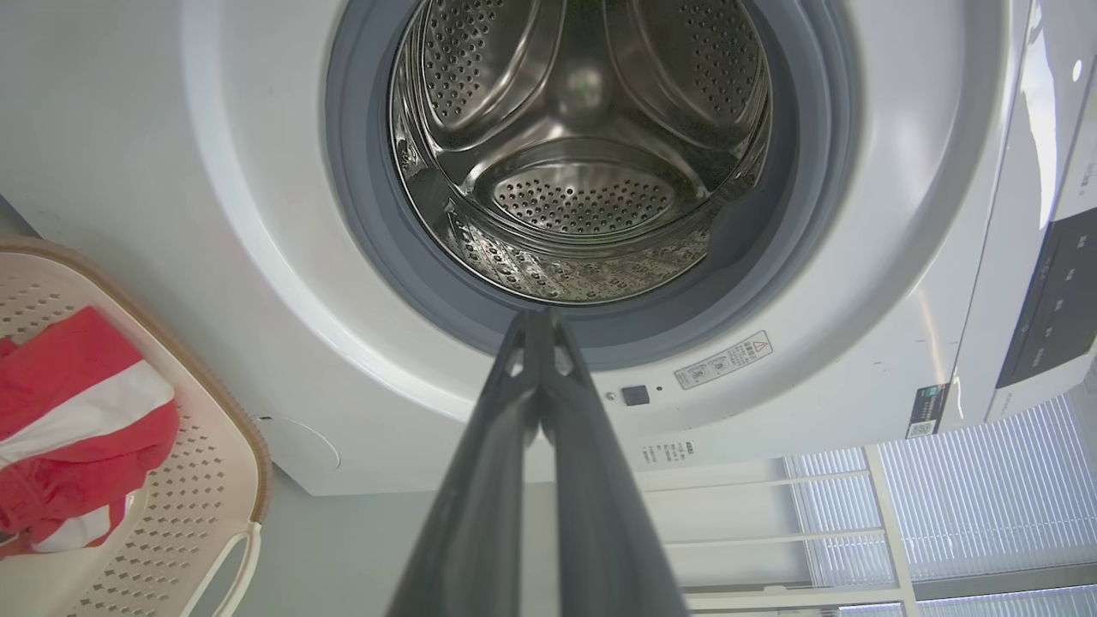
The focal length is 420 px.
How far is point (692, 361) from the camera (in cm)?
36.8
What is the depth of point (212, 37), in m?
0.26
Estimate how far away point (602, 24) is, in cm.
54.8
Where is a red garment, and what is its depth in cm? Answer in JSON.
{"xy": [89, 418], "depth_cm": 27.1}
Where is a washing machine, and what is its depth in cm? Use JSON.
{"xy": [771, 181], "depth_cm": 30.0}
